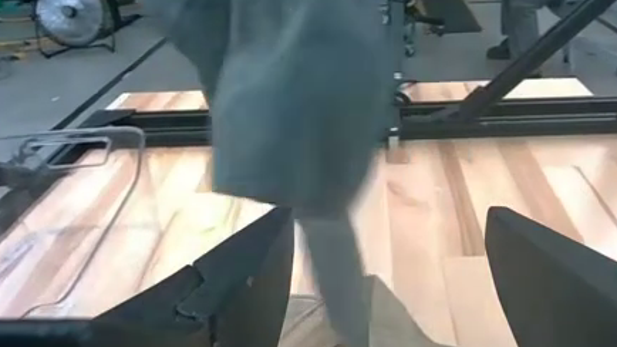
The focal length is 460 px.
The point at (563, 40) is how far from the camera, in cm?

I'd estimate 48.3 centimetres.

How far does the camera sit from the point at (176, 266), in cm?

The camera is 44.3 centimetres from the point at (176, 266).

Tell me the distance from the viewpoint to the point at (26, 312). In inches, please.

About 16.5 inches.

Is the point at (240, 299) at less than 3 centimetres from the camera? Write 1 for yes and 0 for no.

0

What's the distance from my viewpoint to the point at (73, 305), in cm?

41.9 centimetres, roughly.

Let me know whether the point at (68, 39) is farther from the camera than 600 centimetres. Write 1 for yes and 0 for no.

0

